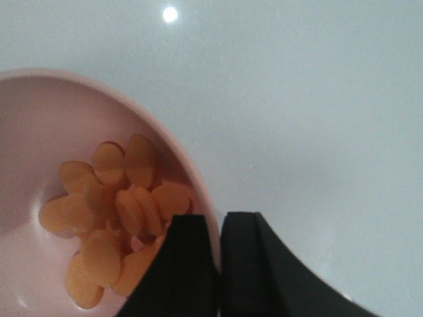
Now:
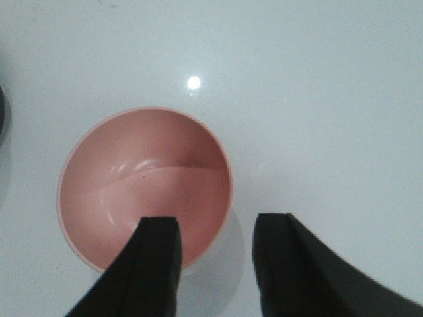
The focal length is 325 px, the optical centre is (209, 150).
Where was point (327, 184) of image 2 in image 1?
[394, 237]
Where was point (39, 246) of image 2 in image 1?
out of view
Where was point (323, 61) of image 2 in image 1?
[354, 9]
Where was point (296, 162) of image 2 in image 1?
[336, 207]
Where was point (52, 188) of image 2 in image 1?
out of view
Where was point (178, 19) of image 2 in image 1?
out of view
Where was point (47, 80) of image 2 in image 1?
out of view
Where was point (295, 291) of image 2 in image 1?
on the gripper
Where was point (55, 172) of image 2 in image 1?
out of view
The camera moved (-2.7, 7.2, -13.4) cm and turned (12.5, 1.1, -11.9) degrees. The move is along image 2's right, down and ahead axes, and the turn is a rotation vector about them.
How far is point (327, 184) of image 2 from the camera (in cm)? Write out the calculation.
Match in image 1: (394, 237)
Lens distortion: small
Without the rotation = (394, 237) rotated by (-12.5, -1.1, 11.9) degrees = (373, 358)
Disparity in y = 358 - 184 = 174 px
Pixels from centre = 358 - 150 = 208 px
Depth = (focal length · move down - pixels from centre · move ahead) / disparity = (325 · 7.2 - 208 · (-13.4)) / 174 = (2340 - (-2787.2)) / 174 = 5127.2 / 174 = 29.5 cm
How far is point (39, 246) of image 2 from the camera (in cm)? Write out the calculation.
Match in image 1: out of view, so can't triangulate
Depth ≈ 29.1 cm
